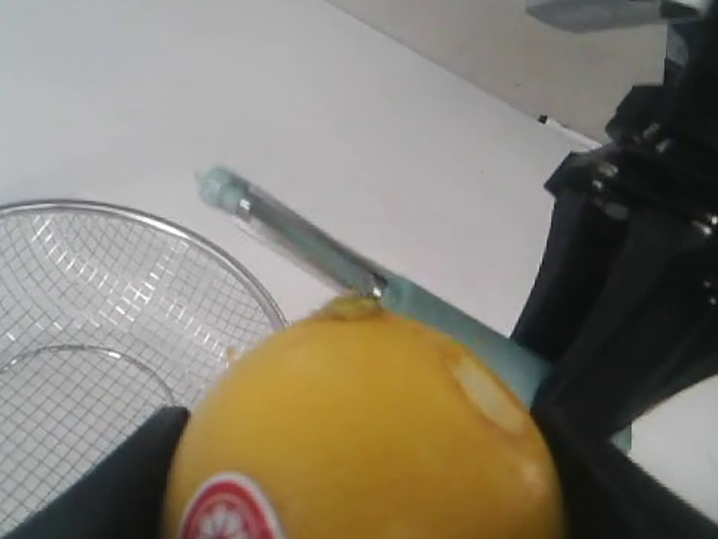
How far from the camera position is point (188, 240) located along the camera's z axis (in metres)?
0.351

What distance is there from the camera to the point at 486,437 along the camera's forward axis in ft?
0.296

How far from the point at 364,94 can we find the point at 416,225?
14.6cm

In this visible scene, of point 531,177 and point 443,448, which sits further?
point 531,177

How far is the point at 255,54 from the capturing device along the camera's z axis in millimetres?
589

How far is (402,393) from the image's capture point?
0.297 ft

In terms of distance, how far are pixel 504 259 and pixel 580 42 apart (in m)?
0.426

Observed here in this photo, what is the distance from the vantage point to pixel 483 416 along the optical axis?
9.2 cm

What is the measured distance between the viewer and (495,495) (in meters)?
0.087

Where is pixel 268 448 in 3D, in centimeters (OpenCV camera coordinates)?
(-1.1, 2.1, 8.7)

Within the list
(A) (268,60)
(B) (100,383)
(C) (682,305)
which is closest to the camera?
(C) (682,305)

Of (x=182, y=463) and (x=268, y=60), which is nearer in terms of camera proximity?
(x=182, y=463)

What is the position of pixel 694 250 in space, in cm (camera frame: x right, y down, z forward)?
(8.3, -0.5, 18.3)

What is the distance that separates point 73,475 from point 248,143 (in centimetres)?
26.4

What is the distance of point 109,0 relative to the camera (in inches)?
22.13

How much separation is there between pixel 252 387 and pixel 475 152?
21.39 inches

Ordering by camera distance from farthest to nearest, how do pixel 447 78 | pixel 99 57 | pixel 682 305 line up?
pixel 447 78, pixel 99 57, pixel 682 305

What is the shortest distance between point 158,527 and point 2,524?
0.844 feet

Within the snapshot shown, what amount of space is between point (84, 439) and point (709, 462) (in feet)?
1.266

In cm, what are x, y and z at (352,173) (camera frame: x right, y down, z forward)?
(-0.5, -7.1, 53.8)

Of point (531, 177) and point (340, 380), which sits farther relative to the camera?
point (531, 177)

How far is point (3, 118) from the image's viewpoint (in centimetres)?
44.8

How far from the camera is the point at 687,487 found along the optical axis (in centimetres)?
46.3
